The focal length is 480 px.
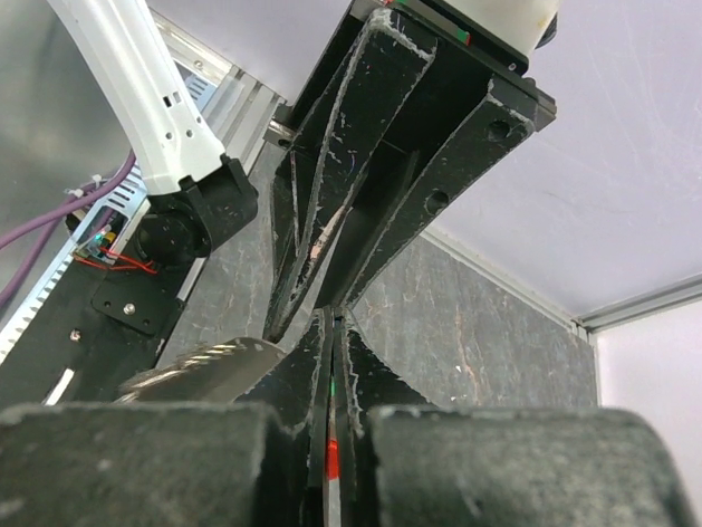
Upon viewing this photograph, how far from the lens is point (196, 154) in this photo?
15.83 inches

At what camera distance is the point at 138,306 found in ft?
1.542

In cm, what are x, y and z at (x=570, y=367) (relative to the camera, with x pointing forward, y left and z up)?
(84.0, -37.9, -18.0)

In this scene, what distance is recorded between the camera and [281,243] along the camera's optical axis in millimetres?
208

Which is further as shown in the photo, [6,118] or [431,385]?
[431,385]

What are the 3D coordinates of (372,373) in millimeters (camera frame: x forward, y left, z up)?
(93, -4, -21)

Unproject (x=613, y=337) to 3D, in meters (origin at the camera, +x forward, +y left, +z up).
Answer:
(0.921, -0.496, -0.141)

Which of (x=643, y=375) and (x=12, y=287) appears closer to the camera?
(x=12, y=287)

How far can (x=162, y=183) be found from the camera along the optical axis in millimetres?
395

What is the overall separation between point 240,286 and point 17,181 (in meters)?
0.244

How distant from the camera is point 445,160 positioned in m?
0.168

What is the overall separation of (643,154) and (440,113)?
613 millimetres

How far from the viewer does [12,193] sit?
1.486 ft

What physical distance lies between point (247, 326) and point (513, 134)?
430 millimetres

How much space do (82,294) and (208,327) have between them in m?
0.127

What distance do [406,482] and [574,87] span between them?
2.215 feet

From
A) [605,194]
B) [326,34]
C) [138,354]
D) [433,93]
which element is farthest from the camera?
[605,194]

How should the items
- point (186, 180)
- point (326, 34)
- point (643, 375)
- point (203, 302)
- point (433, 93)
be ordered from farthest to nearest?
1. point (643, 375)
2. point (326, 34)
3. point (203, 302)
4. point (186, 180)
5. point (433, 93)

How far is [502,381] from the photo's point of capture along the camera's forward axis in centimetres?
73.1

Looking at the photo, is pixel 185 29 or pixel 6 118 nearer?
pixel 6 118

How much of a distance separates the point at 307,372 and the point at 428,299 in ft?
2.075

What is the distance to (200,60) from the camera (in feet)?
2.134

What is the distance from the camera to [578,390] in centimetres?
82.5
